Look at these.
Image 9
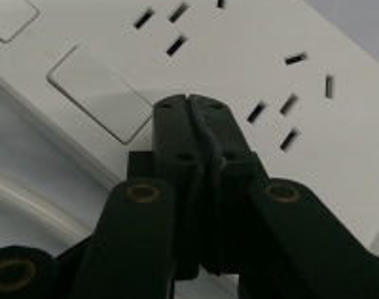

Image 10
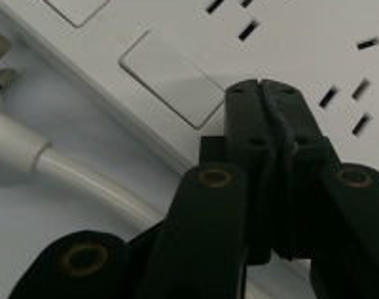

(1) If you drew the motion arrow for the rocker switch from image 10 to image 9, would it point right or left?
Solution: left
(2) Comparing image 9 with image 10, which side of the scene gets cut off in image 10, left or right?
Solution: right
